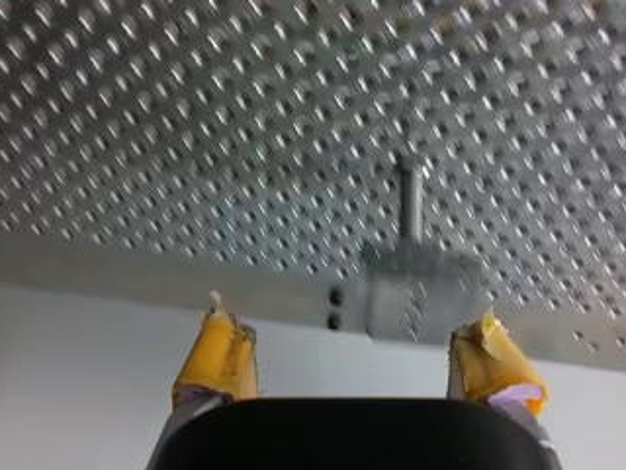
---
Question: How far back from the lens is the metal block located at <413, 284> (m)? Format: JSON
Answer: {"result_m": 0.212}

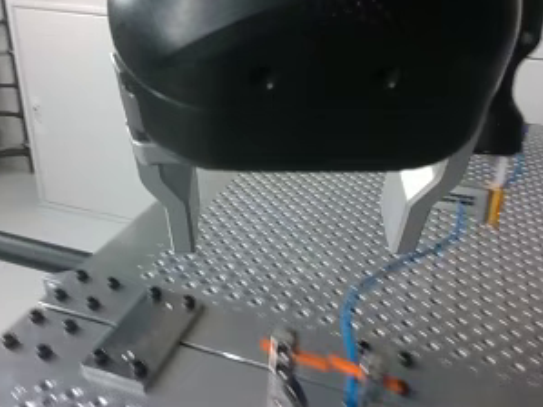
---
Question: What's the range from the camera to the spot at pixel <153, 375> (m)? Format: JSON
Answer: {"result_m": 0.368}

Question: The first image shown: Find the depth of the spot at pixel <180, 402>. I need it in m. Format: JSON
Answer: {"result_m": 0.109}

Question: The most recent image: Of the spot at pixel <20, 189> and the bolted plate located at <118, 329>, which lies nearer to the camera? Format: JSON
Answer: {"result": "bolted plate located at <118, 329>"}

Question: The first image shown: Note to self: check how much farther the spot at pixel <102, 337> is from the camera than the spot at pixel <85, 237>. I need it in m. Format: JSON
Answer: {"result_m": 0.443}

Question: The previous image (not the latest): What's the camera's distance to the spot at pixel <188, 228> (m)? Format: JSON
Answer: {"result_m": 0.380}

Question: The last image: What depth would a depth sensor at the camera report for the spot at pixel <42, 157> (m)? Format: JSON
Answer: {"result_m": 1.885}

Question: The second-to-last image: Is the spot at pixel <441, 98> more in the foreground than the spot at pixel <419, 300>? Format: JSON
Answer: {"result": false}

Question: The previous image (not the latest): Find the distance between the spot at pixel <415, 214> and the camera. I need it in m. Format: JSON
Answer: {"result_m": 0.302}

